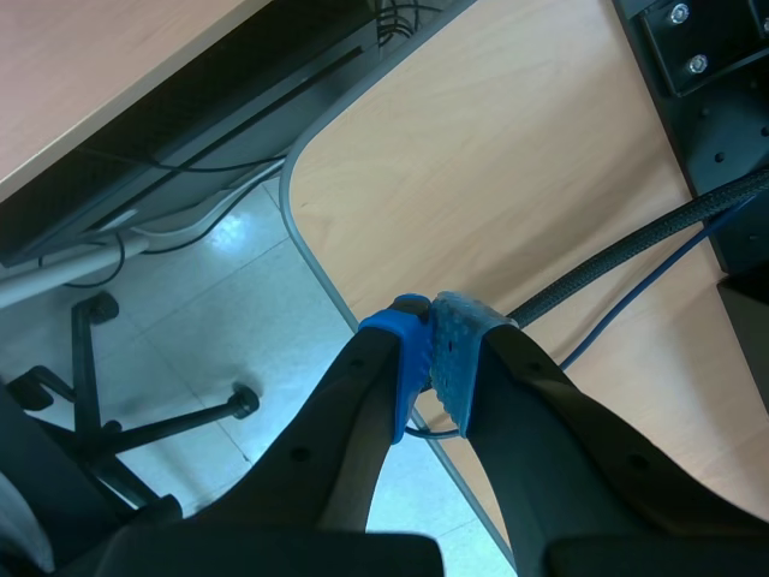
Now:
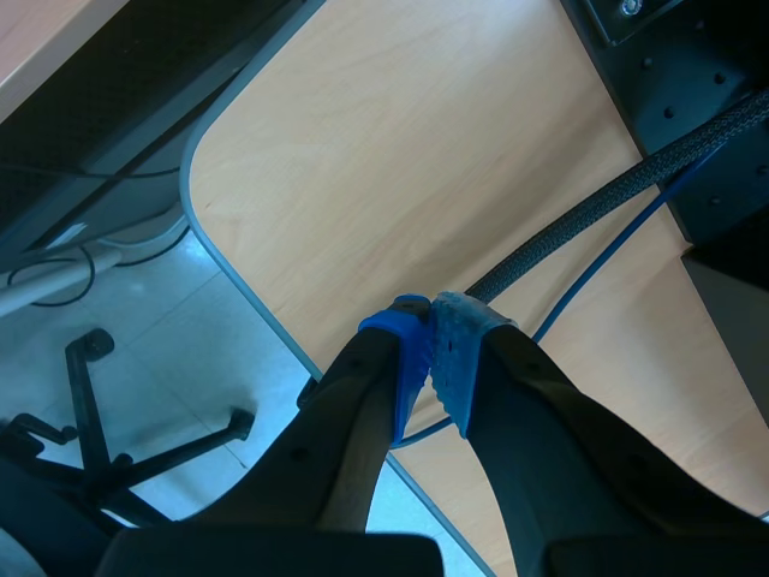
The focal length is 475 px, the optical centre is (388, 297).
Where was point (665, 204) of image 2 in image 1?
[707, 238]
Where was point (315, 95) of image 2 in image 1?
[412, 116]
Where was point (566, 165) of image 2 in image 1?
[624, 195]
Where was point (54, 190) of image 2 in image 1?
[127, 178]
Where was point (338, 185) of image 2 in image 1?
[422, 197]
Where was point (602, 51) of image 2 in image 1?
[667, 99]
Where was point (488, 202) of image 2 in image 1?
[552, 222]
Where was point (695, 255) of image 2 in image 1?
[729, 283]
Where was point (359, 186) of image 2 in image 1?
[441, 199]
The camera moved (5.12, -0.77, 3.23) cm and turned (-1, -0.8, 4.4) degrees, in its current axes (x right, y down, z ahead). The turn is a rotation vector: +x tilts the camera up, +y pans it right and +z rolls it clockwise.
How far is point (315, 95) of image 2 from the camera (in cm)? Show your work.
Same point in image 1: (412, 116)
Lens distortion: small
With the camera's turn undone = (412, 116) rotated by (1, 0.8, -4.4) degrees = (404, 105)
Disparity in x = 404 - 315 = 89 px
Pixels from centre = 404 - 388 = 16 px
Depth = (focal length * move right - pixels from centre * move ahead) / disparity = (475 * 5.12 - 16 * 3.23) / 89 = (2432 - 51.68) / 89 = 2380.32 / 89 = 26.7 cm
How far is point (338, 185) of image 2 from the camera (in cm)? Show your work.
Same point in image 1: (422, 197)
Lens distortion: small
With the camera's turn undone = (422, 197) rotated by (1, 0.8, -4.4) degrees = (421, 186)
Disparity in x = 421 - 338 = 83 px
Pixels from centre = 421 - 388 = 33 px
Depth = (focal length * move right - pixels from centre * move ahead) / disparity = (475 * 5.12 - 33 * 3.23) / 83 = (2432 - 106.59) / 83 = 2325.41 / 83 = 28.0 cm
